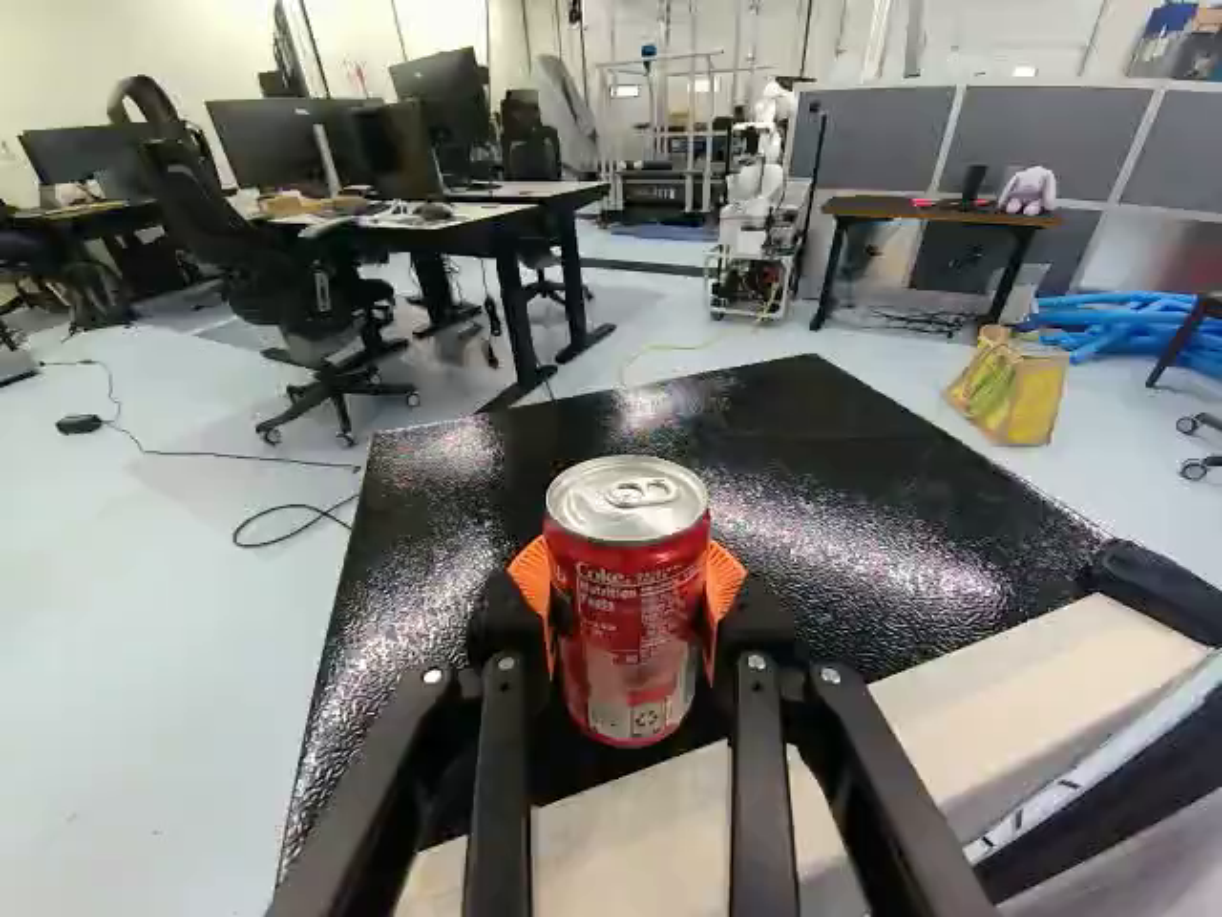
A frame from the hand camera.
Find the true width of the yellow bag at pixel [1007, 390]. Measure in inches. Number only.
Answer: 15.3
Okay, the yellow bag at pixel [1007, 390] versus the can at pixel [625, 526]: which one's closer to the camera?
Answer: can
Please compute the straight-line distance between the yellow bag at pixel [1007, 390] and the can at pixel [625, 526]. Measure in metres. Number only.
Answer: 2.202
